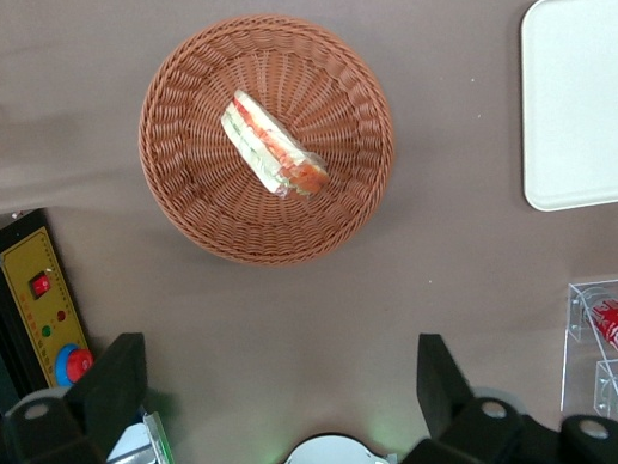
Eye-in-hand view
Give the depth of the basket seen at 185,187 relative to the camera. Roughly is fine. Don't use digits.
five hundred eighty millimetres
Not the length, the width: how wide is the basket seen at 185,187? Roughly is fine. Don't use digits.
two hundred ninety millimetres
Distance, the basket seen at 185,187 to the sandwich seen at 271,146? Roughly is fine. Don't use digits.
one hundred fifty-six millimetres
